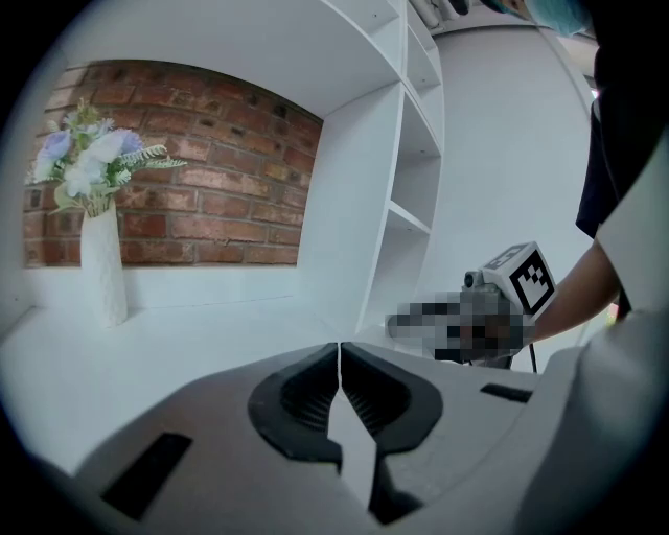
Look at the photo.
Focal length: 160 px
### Tell me the distance from the viewpoint to the surface at <227, 230>. Reply in plain English.
The camera is 34.3 cm from the surface at <227, 230>.

### Verify: the surface at <350, 327> has smaller depth from the camera than the surface at <326, 230>. Answer yes or no.
Yes.

### By how much does the camera's distance to the surface at <447, 155> exceed its distance to the surface at <227, 219>? Reply in plain English.
6.2 cm.

### Estimate the distance from the camera to the surface at <420, 269>. Reply in plain English.
43.4 cm from the camera.

### Tell me how far into the scene the surface at <256, 225> sits, measured from the camera. Reply in plain English.
39.0 cm or so.

